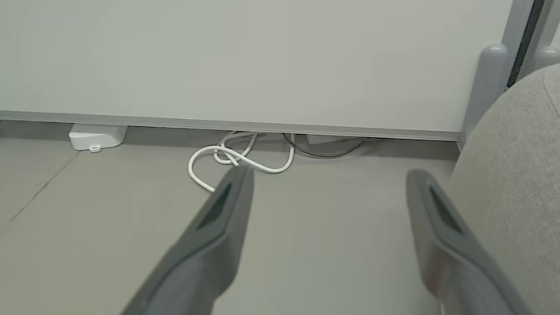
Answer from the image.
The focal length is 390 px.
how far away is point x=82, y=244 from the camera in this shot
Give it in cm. It's about 63.2 centimeters away.
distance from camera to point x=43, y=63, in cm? I'd say 72.0 centimeters.
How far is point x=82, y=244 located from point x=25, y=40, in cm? The distance is about 35.7 centimeters.
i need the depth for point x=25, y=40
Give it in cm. 69.5 centimeters from the camera.
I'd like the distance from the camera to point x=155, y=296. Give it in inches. Depth: 2.8 inches.
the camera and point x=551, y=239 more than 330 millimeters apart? no
